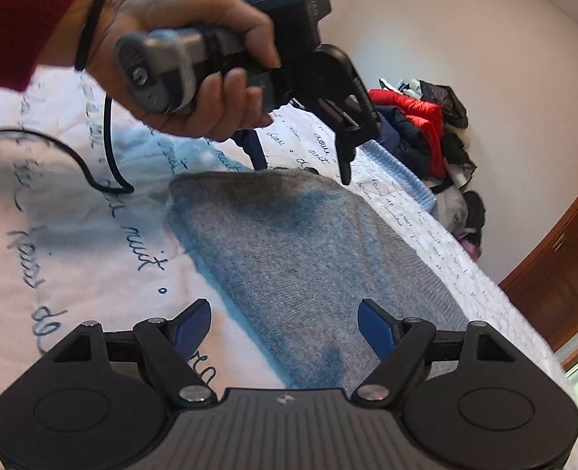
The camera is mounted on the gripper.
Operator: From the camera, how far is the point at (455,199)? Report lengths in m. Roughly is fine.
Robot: From where the picture was taken, the point at (455,199) is about 1.82 m away.
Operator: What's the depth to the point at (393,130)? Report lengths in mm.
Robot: From the viewpoint of this photo, the point at (393,130) is 1659 mm away.
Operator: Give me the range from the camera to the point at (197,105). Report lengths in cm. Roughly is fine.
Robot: From the viewpoint of this photo, the point at (197,105) is 15 cm away.
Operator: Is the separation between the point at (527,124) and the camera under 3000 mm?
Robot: yes
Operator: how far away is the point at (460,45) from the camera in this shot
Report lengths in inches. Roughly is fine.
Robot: The depth of the point at (460,45) is 75 in.
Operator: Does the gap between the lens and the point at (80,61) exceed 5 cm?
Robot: yes
